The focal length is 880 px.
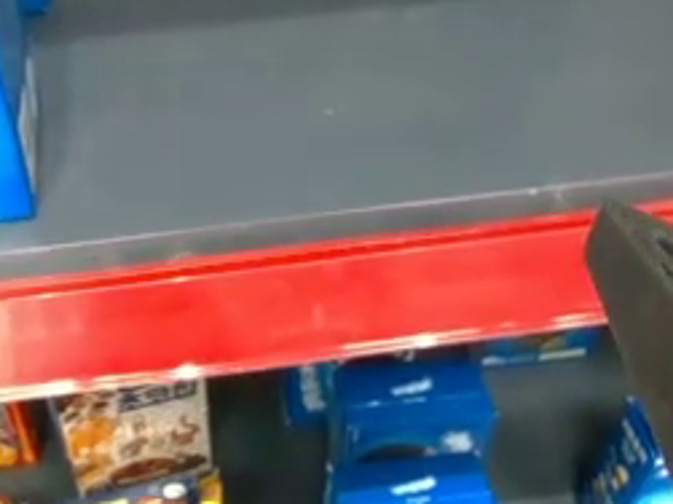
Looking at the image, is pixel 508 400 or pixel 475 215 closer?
pixel 475 215

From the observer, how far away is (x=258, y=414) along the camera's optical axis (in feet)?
2.276

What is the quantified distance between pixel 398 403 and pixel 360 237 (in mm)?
302

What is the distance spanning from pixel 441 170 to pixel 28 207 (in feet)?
0.447

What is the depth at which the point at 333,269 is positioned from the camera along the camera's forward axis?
286 mm

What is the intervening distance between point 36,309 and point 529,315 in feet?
0.533

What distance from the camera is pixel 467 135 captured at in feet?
1.058

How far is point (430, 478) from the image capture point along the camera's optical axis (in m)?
0.538

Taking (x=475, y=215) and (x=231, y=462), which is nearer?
(x=475, y=215)

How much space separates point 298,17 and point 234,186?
0.110 metres

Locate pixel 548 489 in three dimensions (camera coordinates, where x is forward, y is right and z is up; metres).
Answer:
(0.686, 0.152, -0.175)

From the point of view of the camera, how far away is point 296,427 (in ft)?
2.269

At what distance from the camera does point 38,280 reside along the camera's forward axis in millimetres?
268

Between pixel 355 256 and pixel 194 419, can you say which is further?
pixel 194 419

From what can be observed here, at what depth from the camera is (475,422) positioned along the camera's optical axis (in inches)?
22.98

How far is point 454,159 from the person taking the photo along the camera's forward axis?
312 millimetres

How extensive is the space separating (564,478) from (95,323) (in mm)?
505

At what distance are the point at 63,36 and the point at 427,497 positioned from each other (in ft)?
1.087

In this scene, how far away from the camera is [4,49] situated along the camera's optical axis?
0.250 meters

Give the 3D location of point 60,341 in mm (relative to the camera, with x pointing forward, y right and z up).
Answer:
(272, -87, -28)

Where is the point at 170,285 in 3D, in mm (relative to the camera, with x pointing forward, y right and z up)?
(275, -52, -10)
